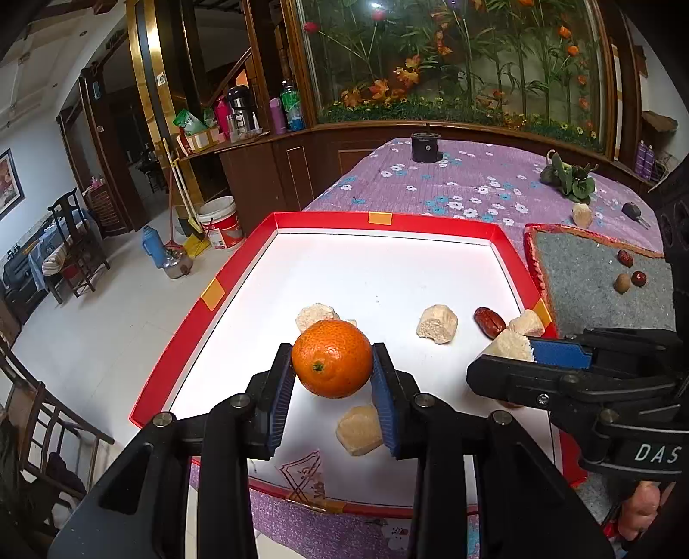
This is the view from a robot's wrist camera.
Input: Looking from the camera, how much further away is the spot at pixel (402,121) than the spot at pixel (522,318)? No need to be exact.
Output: 100cm
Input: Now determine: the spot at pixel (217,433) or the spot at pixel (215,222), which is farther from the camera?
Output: The spot at pixel (215,222)
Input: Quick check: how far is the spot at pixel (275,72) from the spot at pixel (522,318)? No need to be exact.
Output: 175cm
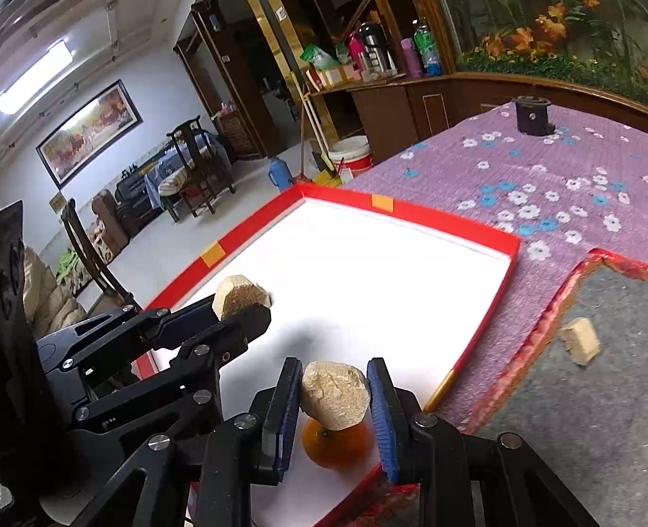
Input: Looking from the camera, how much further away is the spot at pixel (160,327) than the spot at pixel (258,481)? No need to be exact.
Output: 7cm
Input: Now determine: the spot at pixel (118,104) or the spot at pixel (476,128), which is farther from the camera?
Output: The spot at pixel (118,104)
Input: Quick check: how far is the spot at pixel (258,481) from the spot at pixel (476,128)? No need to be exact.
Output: 54cm
